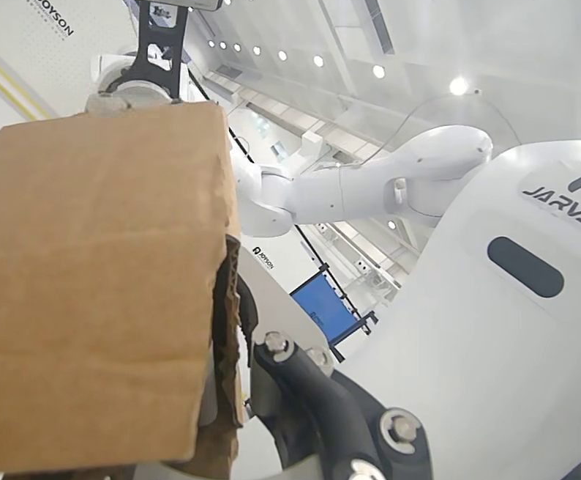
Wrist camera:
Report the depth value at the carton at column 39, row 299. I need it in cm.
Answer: 5.6 cm.
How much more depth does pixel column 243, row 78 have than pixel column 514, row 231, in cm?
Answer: 747.8 cm.
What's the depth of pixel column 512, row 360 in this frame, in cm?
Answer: 29.8 cm.
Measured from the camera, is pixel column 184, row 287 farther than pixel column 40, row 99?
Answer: No.
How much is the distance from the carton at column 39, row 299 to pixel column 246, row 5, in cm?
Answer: 860.5 cm.
